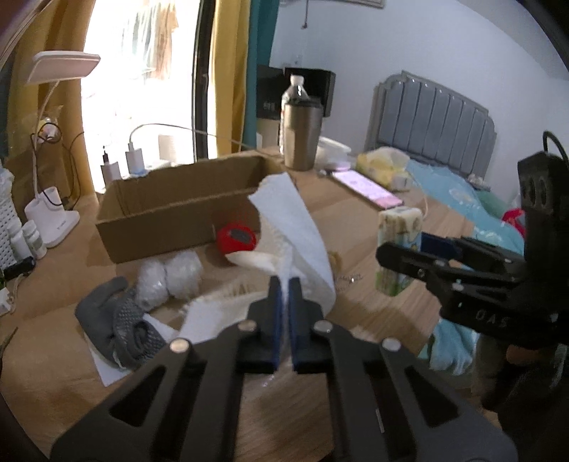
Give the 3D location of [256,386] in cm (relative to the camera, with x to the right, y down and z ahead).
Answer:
(-2.1, 12.2, 13.7)

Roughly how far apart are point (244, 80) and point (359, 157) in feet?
2.783

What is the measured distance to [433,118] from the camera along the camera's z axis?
1.585 meters

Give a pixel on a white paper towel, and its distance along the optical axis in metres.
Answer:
(302, 231), 0.146 metres

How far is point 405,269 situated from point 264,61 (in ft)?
5.991

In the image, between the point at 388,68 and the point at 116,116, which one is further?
the point at 388,68

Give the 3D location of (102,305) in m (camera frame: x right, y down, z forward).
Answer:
(-0.163, 0.069, 0.137)

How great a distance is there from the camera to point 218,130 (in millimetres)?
973

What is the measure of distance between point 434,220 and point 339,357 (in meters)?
0.422

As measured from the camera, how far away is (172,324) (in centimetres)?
17.2

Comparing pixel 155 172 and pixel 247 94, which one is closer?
pixel 155 172

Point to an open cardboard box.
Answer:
[178, 210]

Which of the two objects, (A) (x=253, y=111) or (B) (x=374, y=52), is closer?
(A) (x=253, y=111)

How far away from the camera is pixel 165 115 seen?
4.388ft

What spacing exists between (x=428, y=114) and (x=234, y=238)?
2320 mm

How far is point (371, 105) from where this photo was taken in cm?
178.0

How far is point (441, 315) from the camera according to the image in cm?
8.9

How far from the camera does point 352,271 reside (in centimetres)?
24.9

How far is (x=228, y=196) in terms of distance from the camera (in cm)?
23.5
